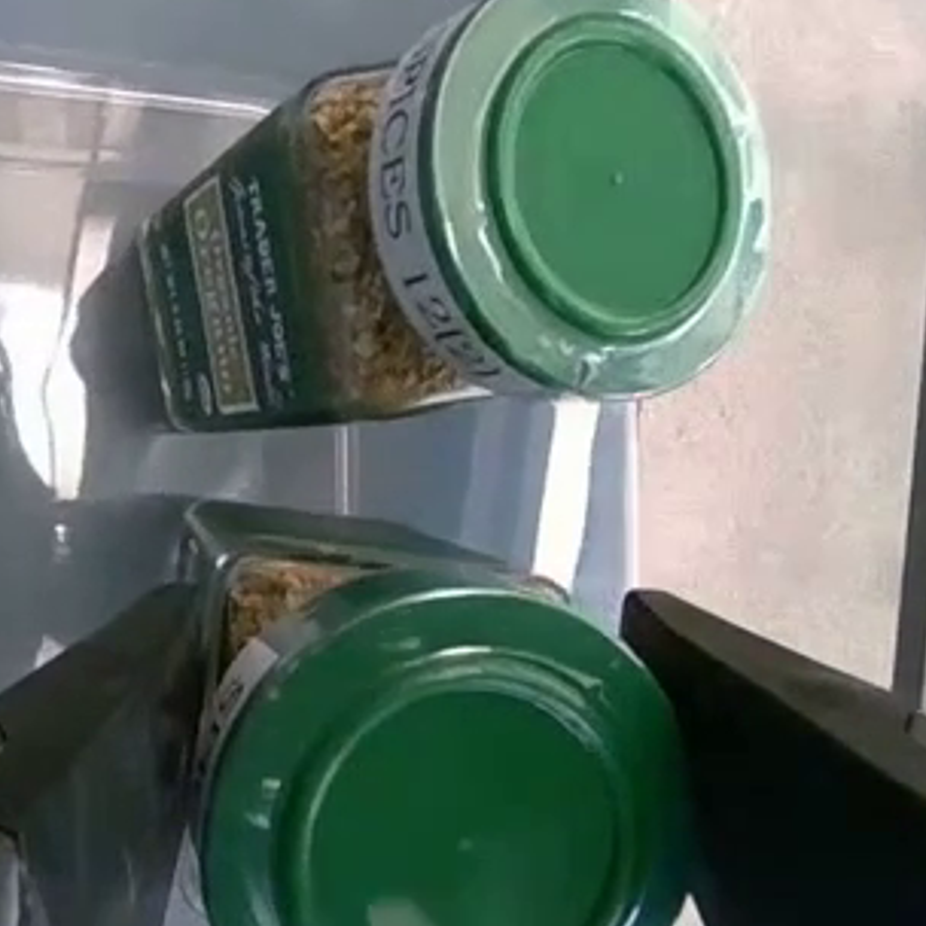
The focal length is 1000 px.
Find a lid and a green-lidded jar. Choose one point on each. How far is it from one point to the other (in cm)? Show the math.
Lid: at (443, 833), depth ≈ 7.9 cm
Green-lidded jar: at (470, 229), depth ≈ 8.6 cm
Gap across the image ≈ 5.0 cm
Depth gap = 8.6 − 7.9 = 0.7 cm
Straight-line distance = √(gap across the image² + depth gap²) = √(5.0² + 0.7²) = 5.0 cm
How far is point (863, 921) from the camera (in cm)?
6.7
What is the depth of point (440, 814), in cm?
7.9
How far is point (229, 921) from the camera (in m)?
0.078
